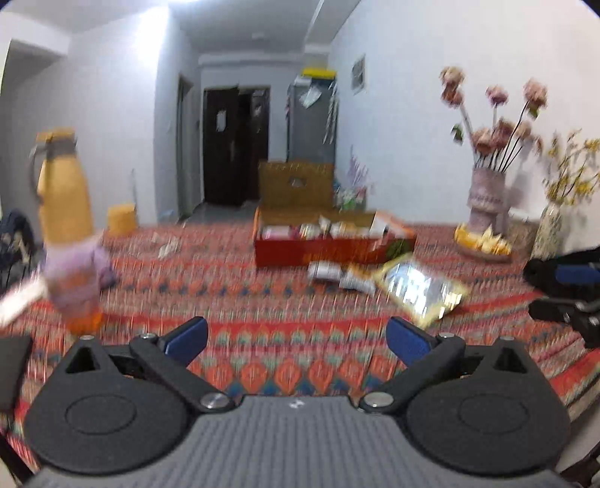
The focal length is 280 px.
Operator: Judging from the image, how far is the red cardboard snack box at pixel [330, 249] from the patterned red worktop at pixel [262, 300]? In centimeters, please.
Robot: Approximately 17.4 centimeters.
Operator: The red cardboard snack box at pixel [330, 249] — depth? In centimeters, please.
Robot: Approximately 53.3 centimeters.
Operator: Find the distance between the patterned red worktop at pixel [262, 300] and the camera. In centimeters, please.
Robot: Approximately 43.2 centimeters.
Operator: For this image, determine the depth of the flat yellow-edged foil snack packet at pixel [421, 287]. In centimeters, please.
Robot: Approximately 41.9 centimeters.
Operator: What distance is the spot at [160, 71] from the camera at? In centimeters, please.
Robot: Approximately 231.6 centimeters.
